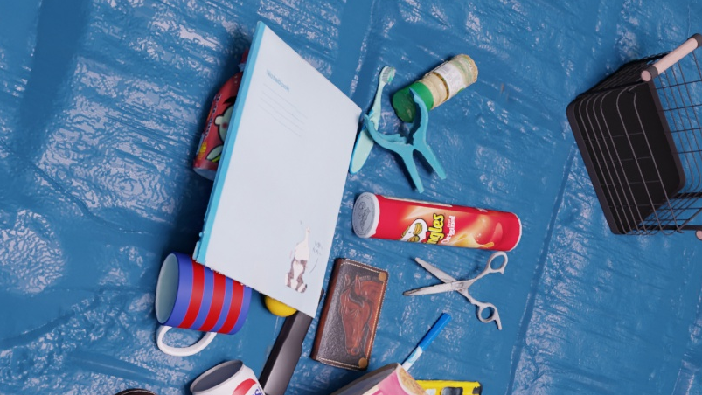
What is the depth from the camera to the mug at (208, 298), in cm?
82.2
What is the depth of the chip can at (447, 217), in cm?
96.4
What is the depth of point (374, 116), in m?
0.92
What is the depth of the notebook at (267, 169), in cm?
83.0
